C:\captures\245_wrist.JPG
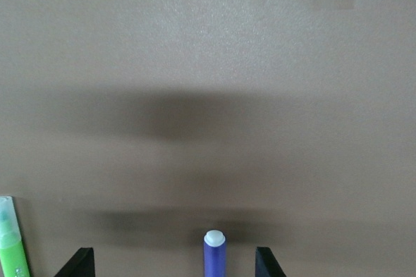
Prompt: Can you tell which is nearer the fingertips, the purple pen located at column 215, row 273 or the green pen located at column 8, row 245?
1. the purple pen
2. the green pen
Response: 1. the purple pen

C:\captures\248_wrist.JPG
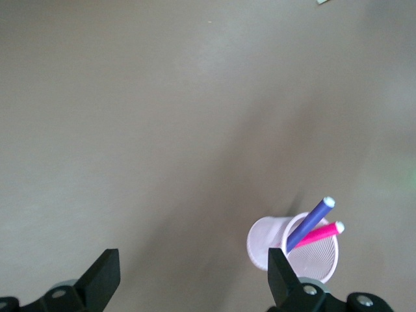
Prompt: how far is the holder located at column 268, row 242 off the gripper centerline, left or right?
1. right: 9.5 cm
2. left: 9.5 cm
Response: 1. right: 9.5 cm

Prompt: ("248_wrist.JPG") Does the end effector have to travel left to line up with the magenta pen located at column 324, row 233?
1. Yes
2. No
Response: 2. No

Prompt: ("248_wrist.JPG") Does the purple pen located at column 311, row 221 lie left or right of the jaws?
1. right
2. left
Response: 1. right

